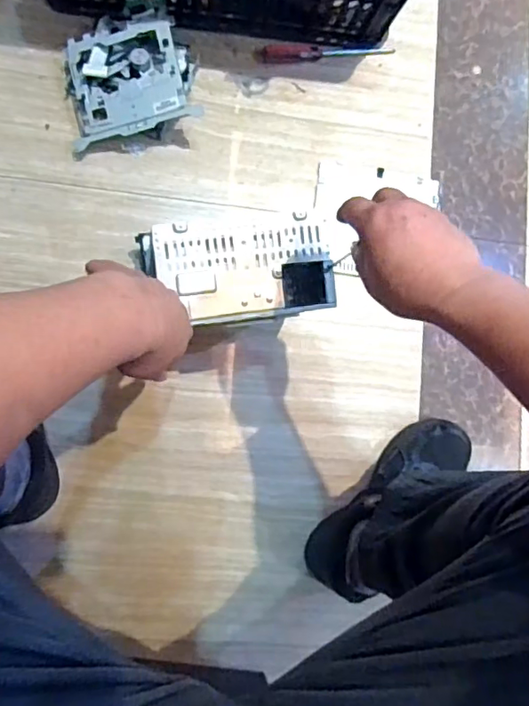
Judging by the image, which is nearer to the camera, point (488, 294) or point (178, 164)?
point (488, 294)

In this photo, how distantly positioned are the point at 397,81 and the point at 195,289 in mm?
491

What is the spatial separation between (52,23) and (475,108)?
2.037ft

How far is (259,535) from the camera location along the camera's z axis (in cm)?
71.8

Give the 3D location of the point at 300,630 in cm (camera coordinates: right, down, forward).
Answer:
(4.4, 35.2, 72.3)

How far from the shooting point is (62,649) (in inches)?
13.08

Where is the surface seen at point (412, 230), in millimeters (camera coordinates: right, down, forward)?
(103, -85, 378)

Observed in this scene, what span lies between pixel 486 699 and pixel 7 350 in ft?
1.09

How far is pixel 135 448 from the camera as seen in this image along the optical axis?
69.9 cm

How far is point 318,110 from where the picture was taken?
761 millimetres

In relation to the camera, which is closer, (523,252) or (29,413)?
(29,413)

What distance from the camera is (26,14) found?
0.70 metres

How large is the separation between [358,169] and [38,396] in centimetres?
63.7

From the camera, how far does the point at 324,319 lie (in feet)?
2.44

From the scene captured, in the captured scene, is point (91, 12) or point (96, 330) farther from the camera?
point (91, 12)

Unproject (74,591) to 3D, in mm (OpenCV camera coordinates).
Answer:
(-232, 289, 673)

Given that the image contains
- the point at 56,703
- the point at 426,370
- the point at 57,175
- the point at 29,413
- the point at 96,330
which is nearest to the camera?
the point at 29,413

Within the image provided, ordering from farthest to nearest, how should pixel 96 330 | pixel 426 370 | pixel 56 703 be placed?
pixel 426 370, pixel 56 703, pixel 96 330

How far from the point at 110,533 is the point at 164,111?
1.766ft

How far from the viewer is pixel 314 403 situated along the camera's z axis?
0.74m

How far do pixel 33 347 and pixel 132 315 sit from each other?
0.241ft

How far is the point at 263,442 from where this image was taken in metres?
0.72

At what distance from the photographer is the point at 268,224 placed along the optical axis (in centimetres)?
53.6
